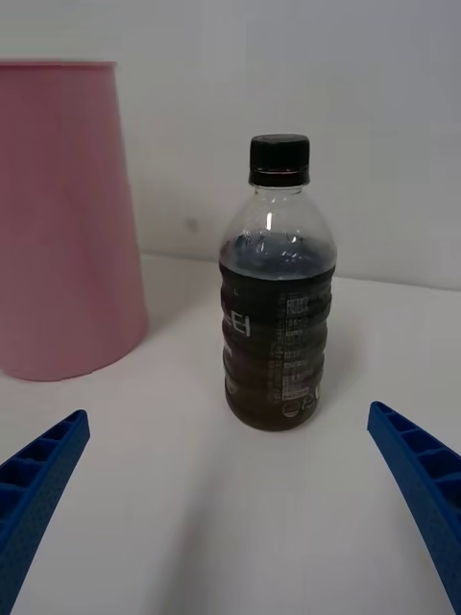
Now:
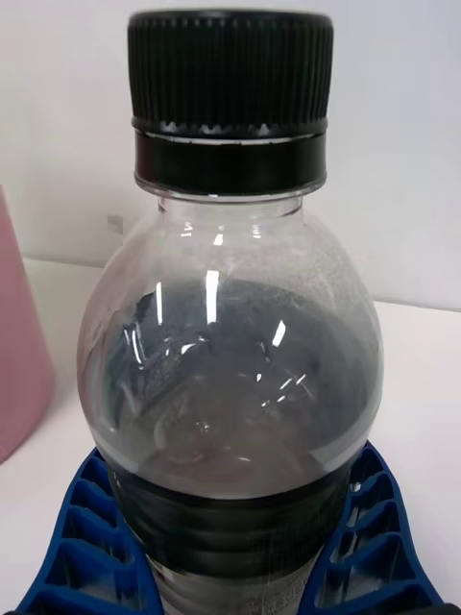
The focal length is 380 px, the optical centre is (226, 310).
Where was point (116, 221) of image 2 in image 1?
[193, 223]
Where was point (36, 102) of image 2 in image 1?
[143, 138]
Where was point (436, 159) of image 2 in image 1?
[435, 166]
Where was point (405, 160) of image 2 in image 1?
[410, 168]
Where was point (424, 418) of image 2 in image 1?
[416, 356]
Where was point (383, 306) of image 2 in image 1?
[402, 287]
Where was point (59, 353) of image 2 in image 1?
[149, 307]
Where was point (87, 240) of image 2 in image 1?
[170, 236]
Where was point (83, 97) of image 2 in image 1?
[174, 133]
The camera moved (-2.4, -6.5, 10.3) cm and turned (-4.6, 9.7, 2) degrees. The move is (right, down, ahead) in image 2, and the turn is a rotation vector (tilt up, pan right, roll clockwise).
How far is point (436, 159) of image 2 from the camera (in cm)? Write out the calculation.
In image 1: (435, 166)
Lens distortion: small
Without the rotation = (435, 166) rotated by (4.6, -9.7, -2) degrees = (358, 136)
Disparity in x = 358 - 436 = -78 px
Pixels from centre = 358 - 226 = 132 px
Depth = (focal length * move right - pixels from centre * move ahead) / disparity = (380 * (-2.4) - 132 * 10.3) / (-78) = (-912 - 1359.6) / (-78) = -2271.6 / (-78) = 29.1 cm
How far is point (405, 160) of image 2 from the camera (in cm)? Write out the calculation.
In image 1: (410, 168)
Lens distortion: small
Without the rotation = (410, 168) rotated by (4.6, -9.7, -2) degrees = (335, 137)
Disparity in x = 335 - 405 = -70 px
Pixels from centre = 335 - 226 = 109 px
Depth = (focal length * move right - pixels from centre * move ahead) / disparity = (380 * (-2.4) - 109 * 10.3) / (-70) = (-912 - 1122.7) / (-70) = -2034.7 / (-70) = 29.1 cm
